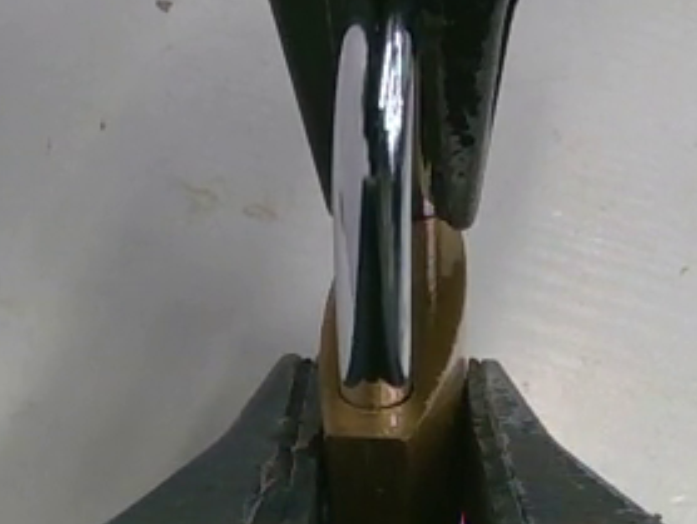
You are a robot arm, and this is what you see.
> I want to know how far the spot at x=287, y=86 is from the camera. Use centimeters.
21.7 cm or so.
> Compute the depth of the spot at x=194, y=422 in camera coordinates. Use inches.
7.1 in from the camera.
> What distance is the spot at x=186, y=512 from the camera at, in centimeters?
The camera is 8.8 cm from the spot at x=186, y=512.
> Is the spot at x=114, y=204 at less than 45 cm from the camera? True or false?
true
